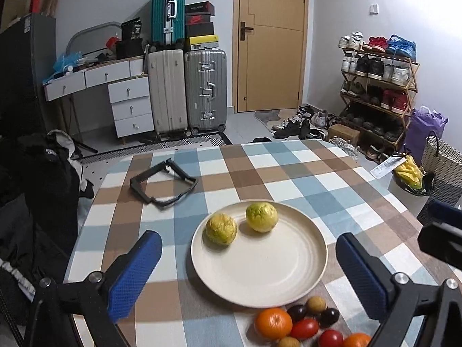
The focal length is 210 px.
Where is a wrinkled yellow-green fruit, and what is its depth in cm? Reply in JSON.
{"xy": [262, 217], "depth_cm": 33.3}
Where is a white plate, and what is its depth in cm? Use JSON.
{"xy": [270, 269], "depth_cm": 28.8}
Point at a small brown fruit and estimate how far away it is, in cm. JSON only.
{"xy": [289, 346], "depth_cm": 16.8}
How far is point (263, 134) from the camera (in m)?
1.898
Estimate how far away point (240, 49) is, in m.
2.015
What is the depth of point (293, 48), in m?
2.210
